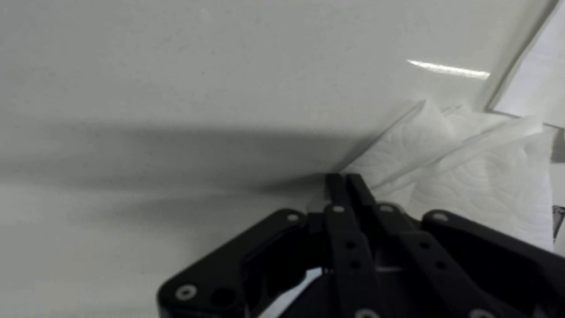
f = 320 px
Need the closer of the point at (20, 70) and the paper towel located at (476, 176) to the camera. Tell me briefly. Answer: Going with the point at (20, 70).
Which is closest to the camera between the point at (56, 269) and the point at (50, 54)? Tell me briefly. Answer: The point at (50, 54) is closest.
How far into the scene is the point at (372, 68), counting from the camera? Measure in centimeters. Tell me briefly. Answer: Looks like 14.6 cm.
